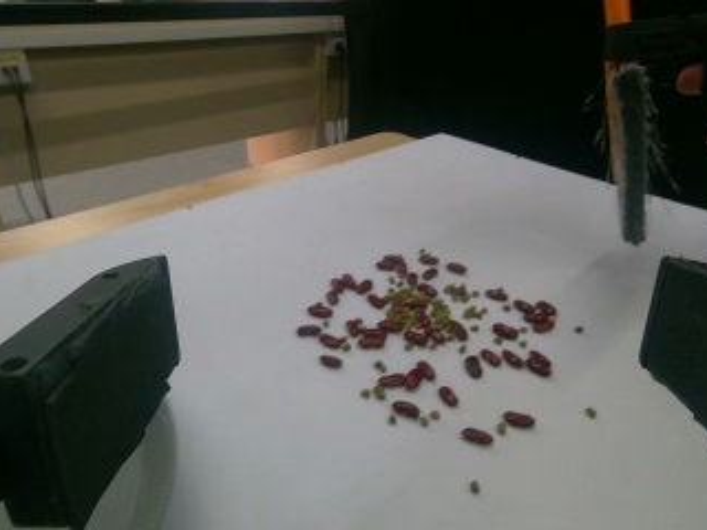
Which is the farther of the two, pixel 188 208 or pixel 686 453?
pixel 188 208

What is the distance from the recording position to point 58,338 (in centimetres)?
6.2

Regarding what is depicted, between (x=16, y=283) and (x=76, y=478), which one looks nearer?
(x=76, y=478)

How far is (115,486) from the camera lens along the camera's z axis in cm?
21.1

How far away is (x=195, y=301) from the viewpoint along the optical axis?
0.34 meters

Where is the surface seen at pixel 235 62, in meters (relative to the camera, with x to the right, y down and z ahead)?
(-0.388, -0.665, 1.576)

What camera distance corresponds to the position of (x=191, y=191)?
1.772 ft

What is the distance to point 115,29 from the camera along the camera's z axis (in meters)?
1.32

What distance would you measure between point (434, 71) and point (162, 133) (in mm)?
892

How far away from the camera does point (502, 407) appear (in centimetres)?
26.1

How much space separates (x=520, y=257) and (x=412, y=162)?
9.56 inches

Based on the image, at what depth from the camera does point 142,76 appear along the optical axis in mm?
1433

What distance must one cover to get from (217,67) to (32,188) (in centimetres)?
66.7

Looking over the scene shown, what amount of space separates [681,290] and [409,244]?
13.11 inches

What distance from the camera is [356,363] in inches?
11.30

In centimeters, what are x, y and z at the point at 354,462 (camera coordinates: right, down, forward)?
(0.1, 9.5, 22.9)

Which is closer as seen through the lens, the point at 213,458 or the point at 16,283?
the point at 213,458

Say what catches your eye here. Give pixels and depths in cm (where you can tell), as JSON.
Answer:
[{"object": "brush", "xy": [630, 155]}, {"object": "beans", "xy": [425, 325], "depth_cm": 31.6}]
